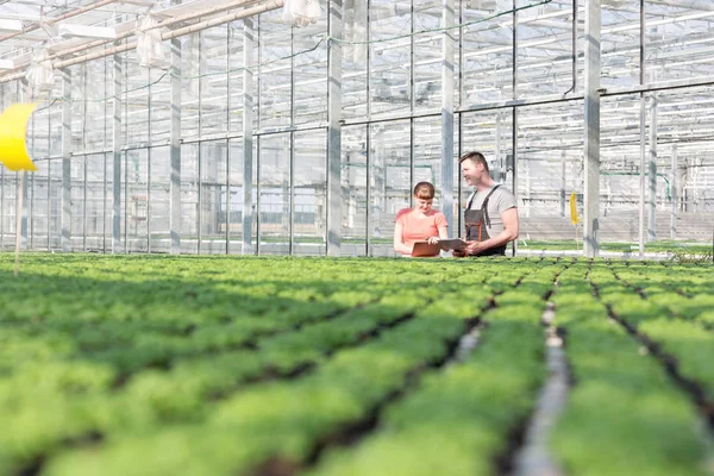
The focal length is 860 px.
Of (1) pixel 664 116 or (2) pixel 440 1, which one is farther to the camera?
(1) pixel 664 116

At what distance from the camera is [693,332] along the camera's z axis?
4094 mm

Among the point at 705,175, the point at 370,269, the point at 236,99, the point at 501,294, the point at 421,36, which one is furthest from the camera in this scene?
the point at 705,175

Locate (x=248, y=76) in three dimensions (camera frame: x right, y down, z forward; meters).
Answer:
(-2.49, -3.68, 19.59)

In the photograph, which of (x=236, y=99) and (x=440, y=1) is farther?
(x=236, y=99)

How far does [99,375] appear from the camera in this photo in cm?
295

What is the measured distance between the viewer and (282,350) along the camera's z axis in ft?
11.4

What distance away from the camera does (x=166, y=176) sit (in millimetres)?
28047

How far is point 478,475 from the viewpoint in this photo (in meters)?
1.96

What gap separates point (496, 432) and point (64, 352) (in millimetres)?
1917

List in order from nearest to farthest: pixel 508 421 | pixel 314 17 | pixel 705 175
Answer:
pixel 508 421, pixel 314 17, pixel 705 175

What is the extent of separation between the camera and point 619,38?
24.6m

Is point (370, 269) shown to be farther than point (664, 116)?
No

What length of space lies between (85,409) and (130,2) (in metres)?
18.8

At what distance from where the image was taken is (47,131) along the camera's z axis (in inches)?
1190

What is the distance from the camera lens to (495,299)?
5.80 metres

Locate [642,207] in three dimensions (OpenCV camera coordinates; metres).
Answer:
(4.45, -0.47, 13.40)

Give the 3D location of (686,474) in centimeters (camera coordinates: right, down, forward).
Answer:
(75, 54, 195)

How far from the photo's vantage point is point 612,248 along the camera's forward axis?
21.9 m

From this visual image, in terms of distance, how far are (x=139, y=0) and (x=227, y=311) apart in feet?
54.9

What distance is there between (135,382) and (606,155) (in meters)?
43.3

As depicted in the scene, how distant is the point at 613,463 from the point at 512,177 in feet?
41.7

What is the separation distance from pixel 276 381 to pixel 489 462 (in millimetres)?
1046
